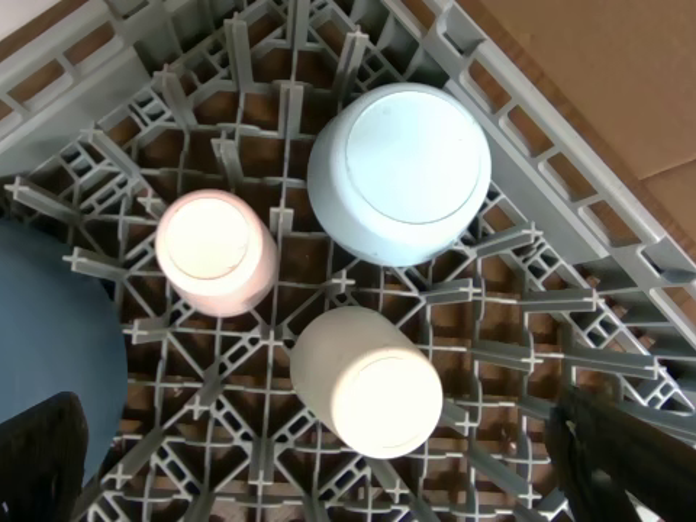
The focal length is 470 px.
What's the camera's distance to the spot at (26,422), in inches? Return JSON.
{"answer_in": 2.9}
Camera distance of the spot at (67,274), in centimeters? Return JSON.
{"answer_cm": 25.9}
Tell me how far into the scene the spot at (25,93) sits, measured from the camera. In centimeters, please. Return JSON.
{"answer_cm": 27.0}
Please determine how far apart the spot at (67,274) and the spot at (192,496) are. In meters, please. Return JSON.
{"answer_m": 0.171}
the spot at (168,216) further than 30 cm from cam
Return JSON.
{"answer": false}
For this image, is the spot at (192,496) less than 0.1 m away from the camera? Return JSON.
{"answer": false}
